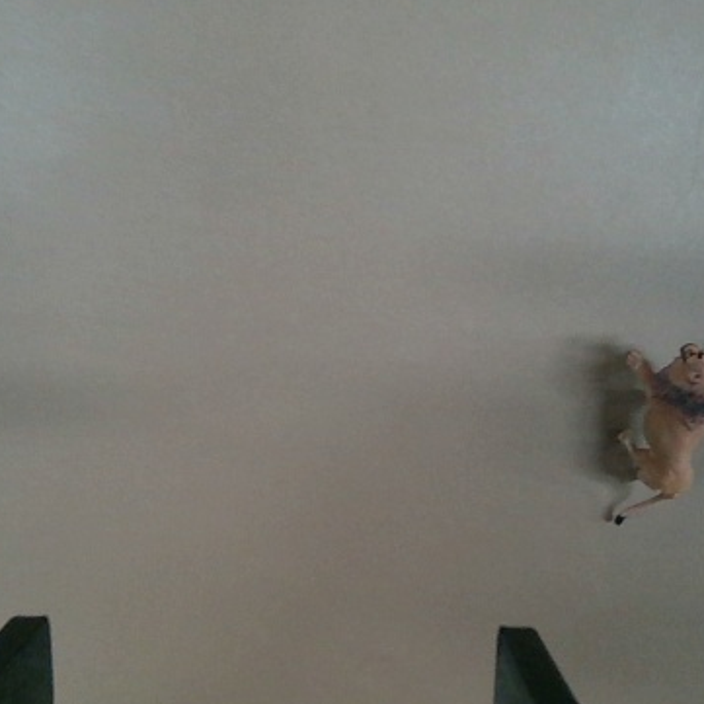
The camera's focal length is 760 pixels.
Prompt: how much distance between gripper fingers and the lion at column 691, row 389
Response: Distance is 30.9 cm.

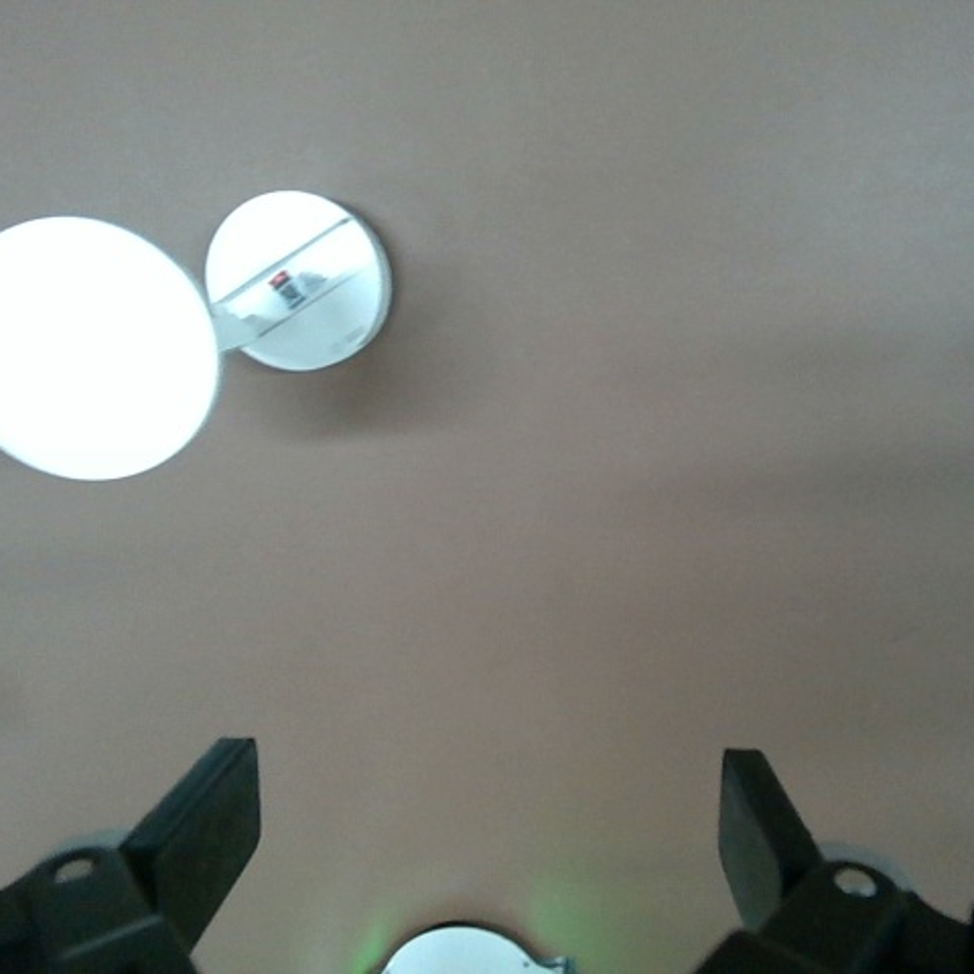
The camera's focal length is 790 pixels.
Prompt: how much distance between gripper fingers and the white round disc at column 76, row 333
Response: Distance is 30.5 cm.

